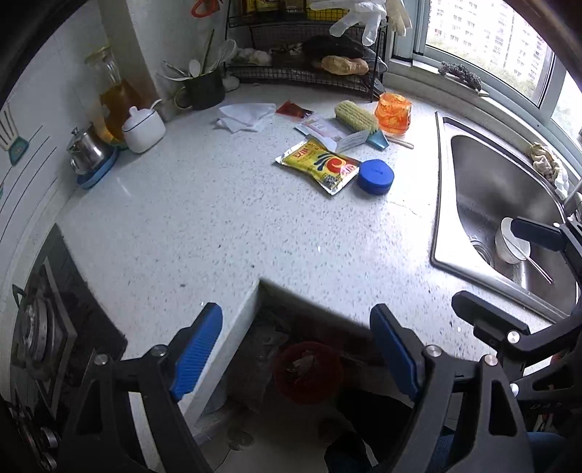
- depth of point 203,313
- around 0.100 m
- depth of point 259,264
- around 0.217 m
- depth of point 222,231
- around 0.240 m
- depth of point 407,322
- around 0.177 m
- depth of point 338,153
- around 0.289 m
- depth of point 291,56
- around 0.381 m
